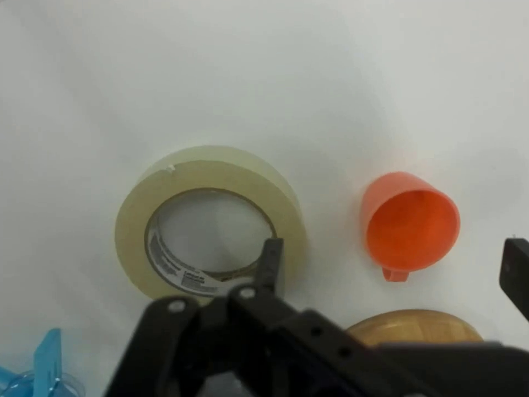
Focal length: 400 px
How wide is the orange cup, for grasping purposes?
Answer: ~0.058 metres
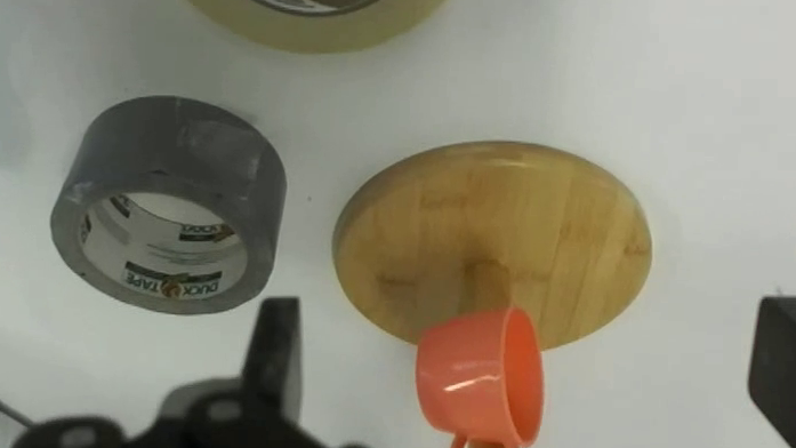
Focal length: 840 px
How wide is the grey tape roll located at (126, 237), for grasping purposes?
Answer: ~0.094 metres
